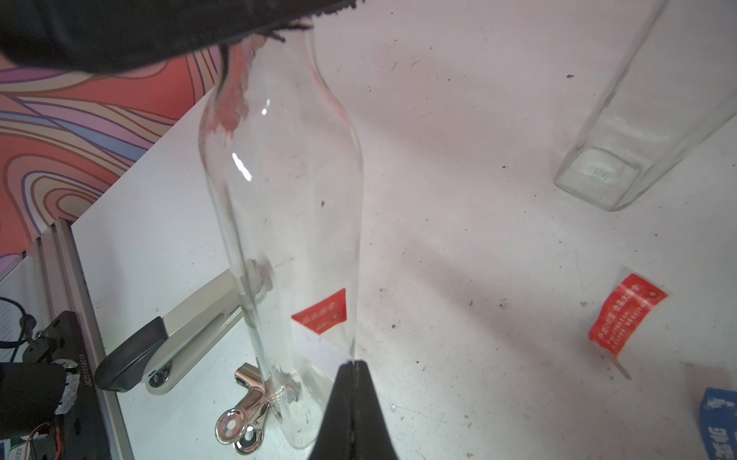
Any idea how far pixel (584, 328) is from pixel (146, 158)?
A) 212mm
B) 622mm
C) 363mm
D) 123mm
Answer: B
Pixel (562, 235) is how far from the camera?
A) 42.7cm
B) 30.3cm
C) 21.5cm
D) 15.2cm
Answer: C
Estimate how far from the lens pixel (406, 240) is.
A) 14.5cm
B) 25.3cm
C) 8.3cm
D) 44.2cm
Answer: B
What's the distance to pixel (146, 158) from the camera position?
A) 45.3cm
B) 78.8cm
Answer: A
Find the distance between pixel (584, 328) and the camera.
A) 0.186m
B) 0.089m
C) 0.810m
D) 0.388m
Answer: A
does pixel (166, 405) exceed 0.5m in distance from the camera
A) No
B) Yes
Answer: A
